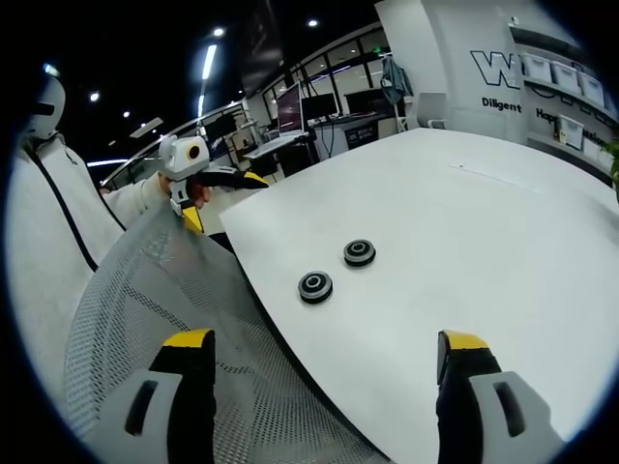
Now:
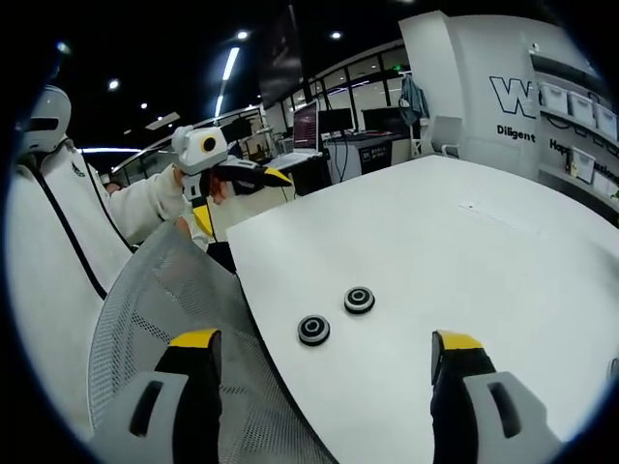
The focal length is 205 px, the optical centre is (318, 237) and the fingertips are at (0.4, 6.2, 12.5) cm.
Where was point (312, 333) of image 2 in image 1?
[314, 289]
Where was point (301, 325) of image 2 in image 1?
[301, 282]
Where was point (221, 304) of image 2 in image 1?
[219, 286]
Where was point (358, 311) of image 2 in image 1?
[359, 263]
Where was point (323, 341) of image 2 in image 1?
[325, 297]
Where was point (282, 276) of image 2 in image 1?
[279, 244]
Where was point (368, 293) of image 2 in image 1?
[369, 245]
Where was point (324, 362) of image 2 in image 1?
[328, 321]
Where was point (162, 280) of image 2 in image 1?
[155, 257]
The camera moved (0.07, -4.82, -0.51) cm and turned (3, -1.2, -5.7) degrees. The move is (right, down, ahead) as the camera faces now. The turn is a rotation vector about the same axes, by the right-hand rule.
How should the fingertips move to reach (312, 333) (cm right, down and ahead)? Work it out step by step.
Match in image 1: (314, 289)
Lens distortion: too large to triangulate
Depth by eye ≈ 24.2 cm
Right of the camera ≈ -0.7 cm
Down from the camera ≈ 12.4 cm
Offset = (right, down, depth) - fingertips = (-0.7, 12.4, 24.2) - (0.4, 6.2, 12.5) = (-1.1, 6.2, 11.7) cm
If I closed now, would that point be between the fingertips? no
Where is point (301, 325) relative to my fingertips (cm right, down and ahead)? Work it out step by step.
Match in image 1: (301, 282)
Lens distortion: too large to triangulate
Depth by eye ≈ 25.7 cm
Right of the camera ≈ -2.3 cm
Down from the camera ≈ 11.8 cm
Offset = (right, down, depth) - fingertips = (-2.3, 11.8, 25.7) - (0.4, 6.2, 12.5) = (-2.7, 5.6, 13.2) cm
If I closed now, would that point be between the fingertips? no
